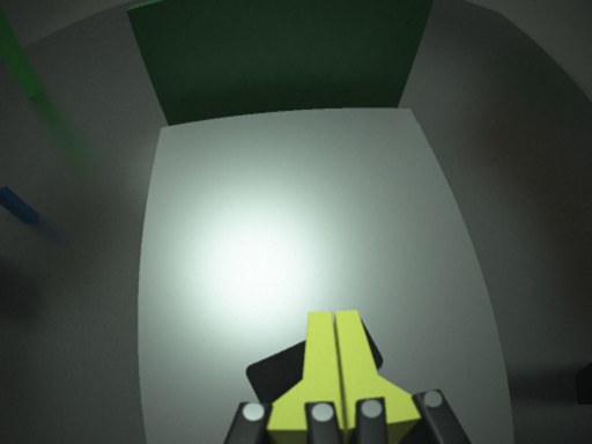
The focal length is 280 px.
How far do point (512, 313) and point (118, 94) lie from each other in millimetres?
2696

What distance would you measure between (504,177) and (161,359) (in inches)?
70.90

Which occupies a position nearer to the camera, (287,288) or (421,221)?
(287,288)

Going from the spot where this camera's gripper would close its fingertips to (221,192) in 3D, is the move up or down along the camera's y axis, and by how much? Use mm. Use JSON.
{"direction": "up", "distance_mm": 82}

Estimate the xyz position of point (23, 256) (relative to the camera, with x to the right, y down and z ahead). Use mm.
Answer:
(-1488, 186, 1038)

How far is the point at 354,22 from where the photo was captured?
1.369 feet

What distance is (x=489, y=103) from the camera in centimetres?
168.8

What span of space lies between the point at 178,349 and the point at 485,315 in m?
0.437

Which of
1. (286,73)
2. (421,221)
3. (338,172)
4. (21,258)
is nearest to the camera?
(421,221)

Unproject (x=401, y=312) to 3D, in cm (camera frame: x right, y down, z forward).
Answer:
(14.2, 12.2, 35.1)

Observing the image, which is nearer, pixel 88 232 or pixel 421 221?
pixel 421 221

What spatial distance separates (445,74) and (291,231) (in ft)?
7.148

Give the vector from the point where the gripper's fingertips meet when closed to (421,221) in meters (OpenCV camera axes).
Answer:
(0.185, -0.037, 0.328)

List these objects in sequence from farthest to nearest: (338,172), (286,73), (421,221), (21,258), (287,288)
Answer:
(21,258) → (286,73) → (338,172) → (421,221) → (287,288)

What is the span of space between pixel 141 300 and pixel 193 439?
0.203m

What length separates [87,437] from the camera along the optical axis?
696mm

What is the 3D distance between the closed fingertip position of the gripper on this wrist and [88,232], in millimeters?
1448

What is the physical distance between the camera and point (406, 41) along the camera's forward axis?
454mm

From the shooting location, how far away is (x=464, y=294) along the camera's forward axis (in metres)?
0.362

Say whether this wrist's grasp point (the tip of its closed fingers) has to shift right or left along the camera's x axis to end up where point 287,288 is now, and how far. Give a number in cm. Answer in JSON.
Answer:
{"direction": "left", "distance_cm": 2.3}

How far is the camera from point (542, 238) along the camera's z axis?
1168 mm

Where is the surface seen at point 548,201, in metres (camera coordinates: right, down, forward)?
(1.591, -0.127, 1.289)

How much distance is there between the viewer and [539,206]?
4.159 feet

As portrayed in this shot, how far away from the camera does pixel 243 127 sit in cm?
49.7

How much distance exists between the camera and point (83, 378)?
817 millimetres

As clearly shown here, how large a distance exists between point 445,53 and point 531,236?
1796 millimetres
